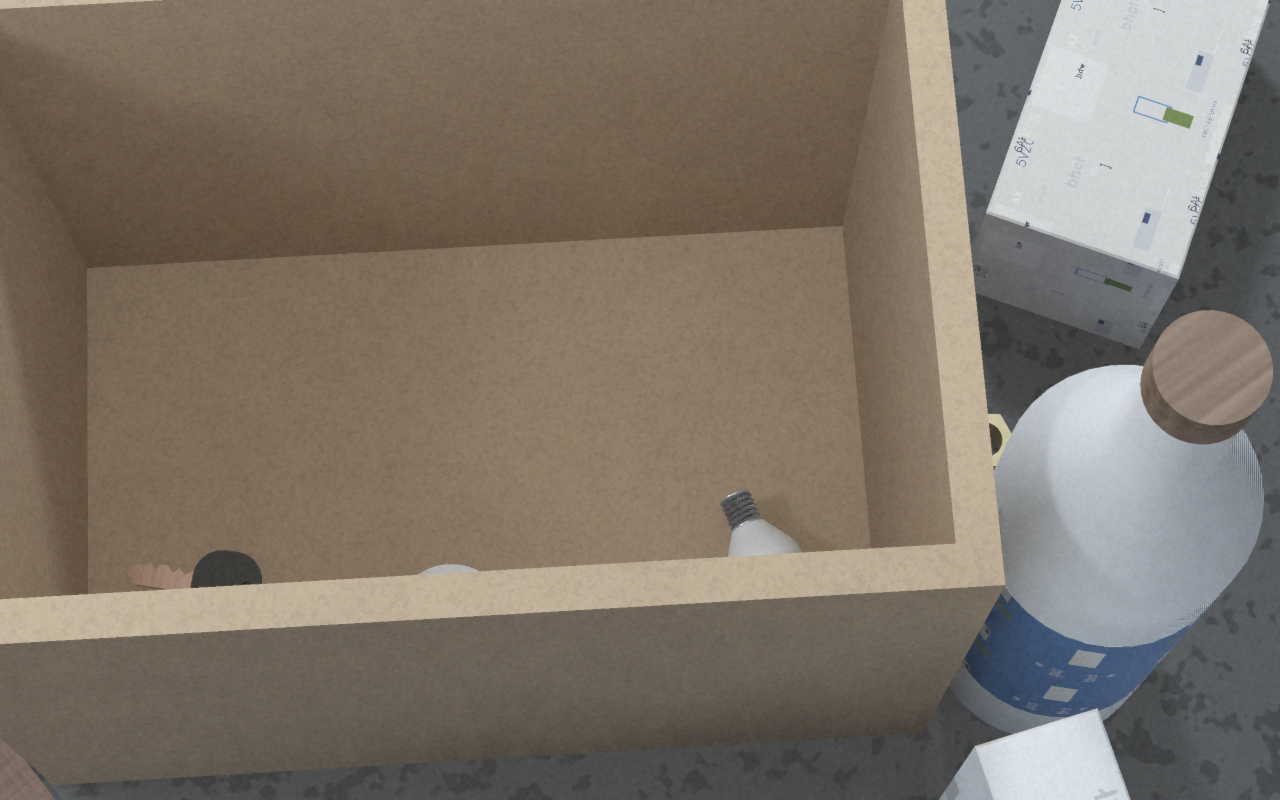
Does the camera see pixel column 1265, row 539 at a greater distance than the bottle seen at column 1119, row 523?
Yes
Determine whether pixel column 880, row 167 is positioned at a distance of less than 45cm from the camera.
No
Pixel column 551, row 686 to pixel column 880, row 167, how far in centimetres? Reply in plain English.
It comes to 19.5cm.
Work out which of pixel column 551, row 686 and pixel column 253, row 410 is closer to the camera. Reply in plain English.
Pixel column 551, row 686 is the nearer one.
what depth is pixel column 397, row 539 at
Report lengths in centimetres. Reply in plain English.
98.6cm, roughly.
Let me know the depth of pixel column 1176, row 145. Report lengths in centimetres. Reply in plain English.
95.3cm from the camera.
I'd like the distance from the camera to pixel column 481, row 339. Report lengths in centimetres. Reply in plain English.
I'd estimate 100.9cm.
